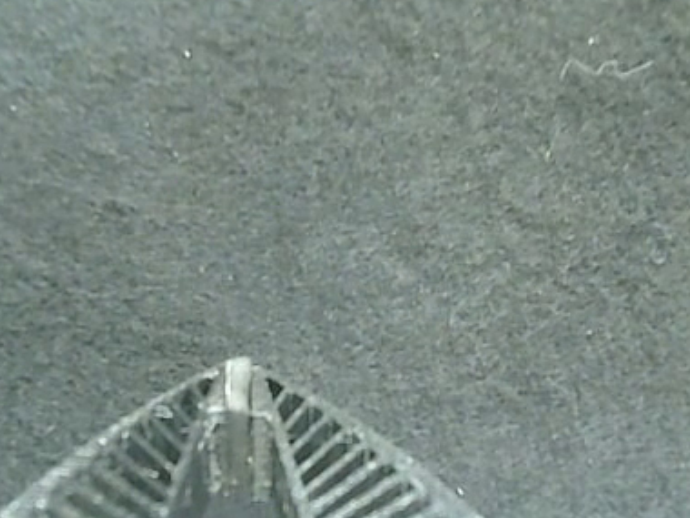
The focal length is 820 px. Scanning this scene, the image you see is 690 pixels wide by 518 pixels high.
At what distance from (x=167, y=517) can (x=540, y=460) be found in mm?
63

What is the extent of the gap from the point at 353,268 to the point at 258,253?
1.5 centimetres

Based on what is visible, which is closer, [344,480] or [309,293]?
[344,480]

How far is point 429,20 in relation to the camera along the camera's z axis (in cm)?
13.3

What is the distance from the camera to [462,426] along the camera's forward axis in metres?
0.131

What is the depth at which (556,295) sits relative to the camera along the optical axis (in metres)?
0.133

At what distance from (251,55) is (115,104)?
0.023 metres

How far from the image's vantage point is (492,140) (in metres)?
0.134

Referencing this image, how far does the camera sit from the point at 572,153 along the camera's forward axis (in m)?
0.135

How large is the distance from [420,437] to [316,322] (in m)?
0.024

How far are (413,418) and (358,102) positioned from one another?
0.167 ft

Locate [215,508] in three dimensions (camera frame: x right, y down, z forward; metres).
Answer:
(-0.019, 0.036, 0.121)

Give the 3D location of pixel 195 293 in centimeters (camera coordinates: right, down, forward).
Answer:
(-2.3, 0.5, 12.8)

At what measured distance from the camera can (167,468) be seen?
0.103 meters

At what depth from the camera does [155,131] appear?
0.128 metres

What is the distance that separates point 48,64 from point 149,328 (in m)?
0.044

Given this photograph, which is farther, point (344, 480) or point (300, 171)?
point (300, 171)

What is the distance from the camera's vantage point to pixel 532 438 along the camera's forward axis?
0.132m

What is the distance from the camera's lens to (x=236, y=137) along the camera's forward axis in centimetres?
12.9

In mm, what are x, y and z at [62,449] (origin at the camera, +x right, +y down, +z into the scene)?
(-43, 29, 125)
